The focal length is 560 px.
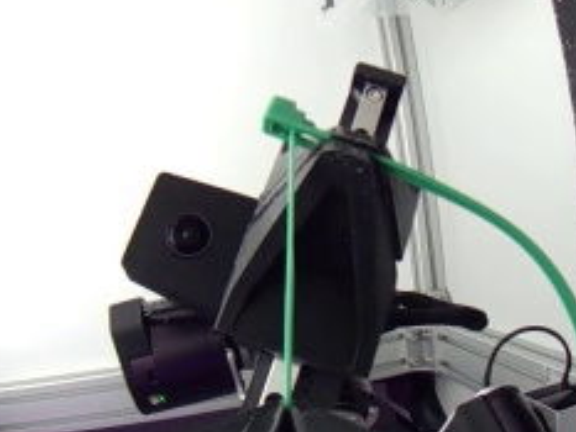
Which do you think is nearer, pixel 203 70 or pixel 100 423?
pixel 100 423

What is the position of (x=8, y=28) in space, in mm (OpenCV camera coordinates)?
(-418, -291, 741)

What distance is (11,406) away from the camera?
70.8cm

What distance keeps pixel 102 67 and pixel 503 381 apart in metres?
0.693

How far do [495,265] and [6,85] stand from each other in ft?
2.392

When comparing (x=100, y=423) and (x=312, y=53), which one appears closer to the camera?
(x=100, y=423)

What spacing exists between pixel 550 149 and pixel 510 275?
179 mm

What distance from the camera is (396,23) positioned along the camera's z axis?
0.828 metres

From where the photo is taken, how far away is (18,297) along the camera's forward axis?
0.741 m

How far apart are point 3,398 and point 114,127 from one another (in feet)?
1.393

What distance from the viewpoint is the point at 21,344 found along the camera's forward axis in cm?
74.0

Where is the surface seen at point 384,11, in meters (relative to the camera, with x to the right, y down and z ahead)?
(0.122, -0.264, 0.680)

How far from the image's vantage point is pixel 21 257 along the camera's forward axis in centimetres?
74.3

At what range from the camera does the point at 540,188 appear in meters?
0.574

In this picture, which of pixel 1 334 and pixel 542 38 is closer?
pixel 542 38

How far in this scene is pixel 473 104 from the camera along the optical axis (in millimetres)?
691

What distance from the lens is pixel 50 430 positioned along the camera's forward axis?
719mm
